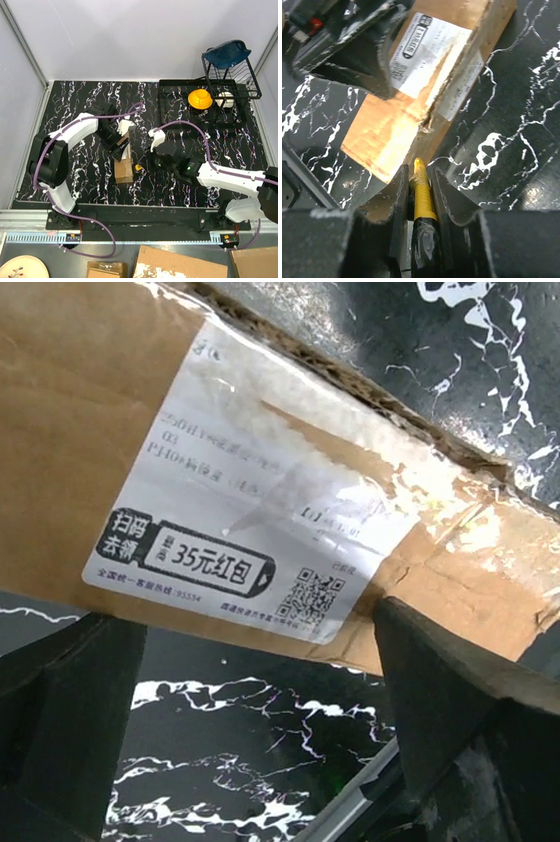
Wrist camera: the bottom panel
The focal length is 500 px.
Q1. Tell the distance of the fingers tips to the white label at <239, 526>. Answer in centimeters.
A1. 4.2

